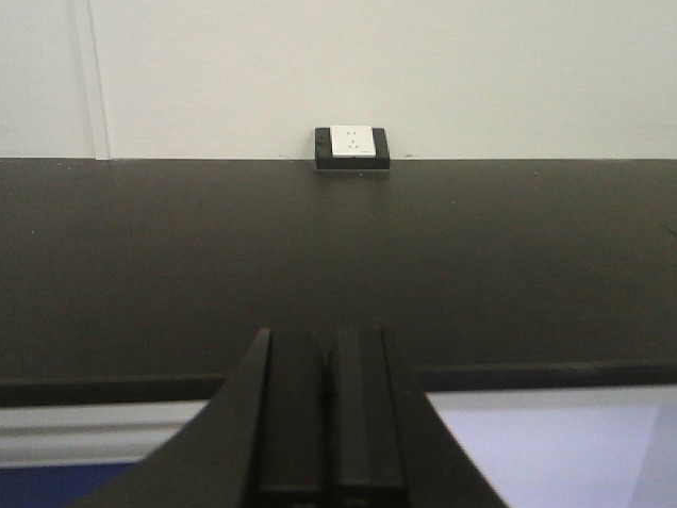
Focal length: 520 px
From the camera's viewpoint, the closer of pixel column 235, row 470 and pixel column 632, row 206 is pixel column 235, row 470.
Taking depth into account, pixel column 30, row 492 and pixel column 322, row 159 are 28.2 inches apart.
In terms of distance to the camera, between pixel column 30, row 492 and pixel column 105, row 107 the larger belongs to pixel column 105, row 107.
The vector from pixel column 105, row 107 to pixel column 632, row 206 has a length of 38.3 inches.
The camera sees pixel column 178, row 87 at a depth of 40.2 inches.
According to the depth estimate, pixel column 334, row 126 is 42.6 inches from the camera.
